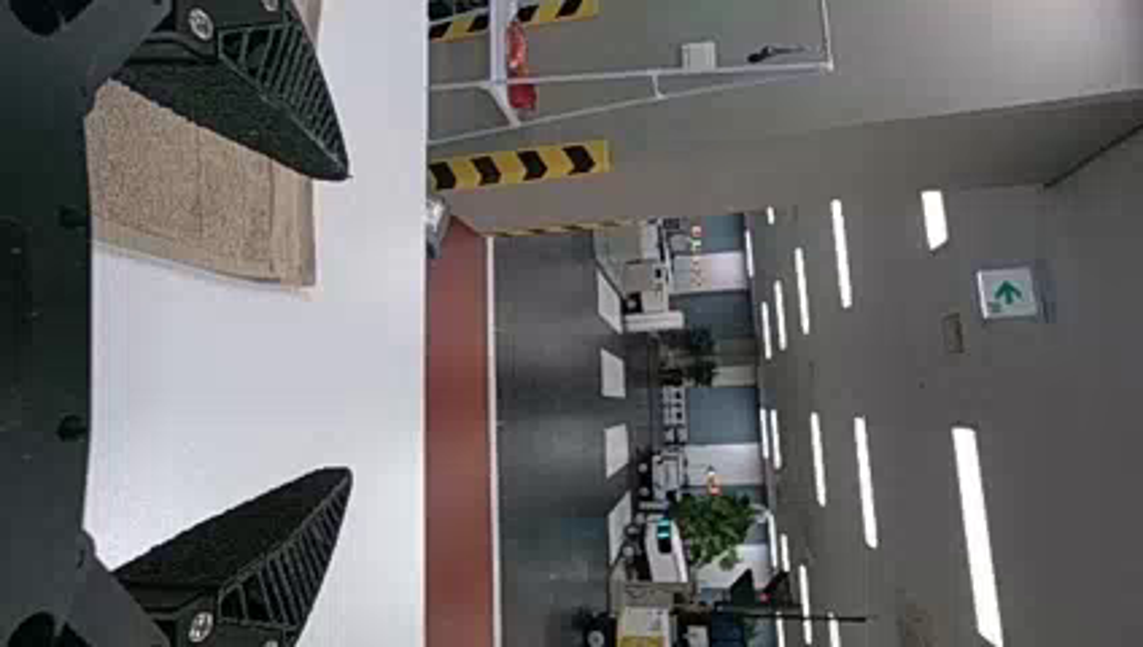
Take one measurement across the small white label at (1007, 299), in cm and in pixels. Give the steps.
Real size ≈ 21.5 cm
Edge pixels: (1006, 271), (1009, 316)
Size in the image = √((1009 − 1006)² + (316 − 271)²) = 45 px
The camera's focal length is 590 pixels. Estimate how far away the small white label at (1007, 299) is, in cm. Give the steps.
Distance = focal length × real size ÷ size in the image = 590 × 21.5 ÷ 45 = 281.9 cm
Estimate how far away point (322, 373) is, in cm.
43.8
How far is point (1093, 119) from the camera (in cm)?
202.3
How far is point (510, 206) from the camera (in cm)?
265.1
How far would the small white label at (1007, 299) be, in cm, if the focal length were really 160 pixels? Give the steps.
Distance = focal length × real size ÷ size in the image = 160 × 21.5 ÷ 45 = 76.4 cm
